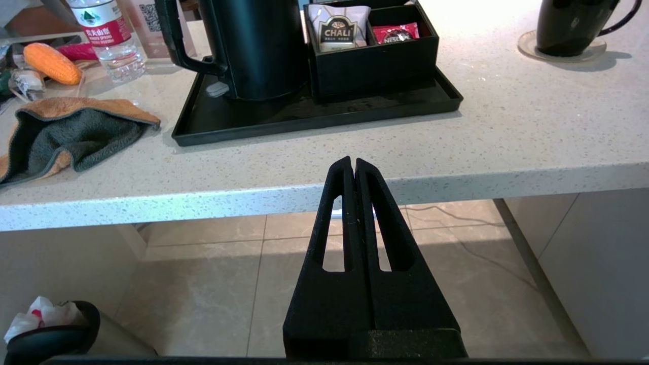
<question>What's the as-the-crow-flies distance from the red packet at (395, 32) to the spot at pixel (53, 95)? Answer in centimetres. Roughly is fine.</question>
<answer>57</answer>
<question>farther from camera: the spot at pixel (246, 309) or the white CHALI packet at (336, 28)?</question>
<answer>spot at pixel (246, 309)</answer>
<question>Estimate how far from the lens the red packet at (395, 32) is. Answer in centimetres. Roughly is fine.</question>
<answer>48</answer>
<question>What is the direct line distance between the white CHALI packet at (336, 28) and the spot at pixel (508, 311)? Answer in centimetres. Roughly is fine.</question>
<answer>110</answer>
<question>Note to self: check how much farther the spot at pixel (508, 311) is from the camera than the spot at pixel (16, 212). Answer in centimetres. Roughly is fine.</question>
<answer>73</answer>
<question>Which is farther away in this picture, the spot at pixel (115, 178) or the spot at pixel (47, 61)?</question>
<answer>spot at pixel (47, 61)</answer>
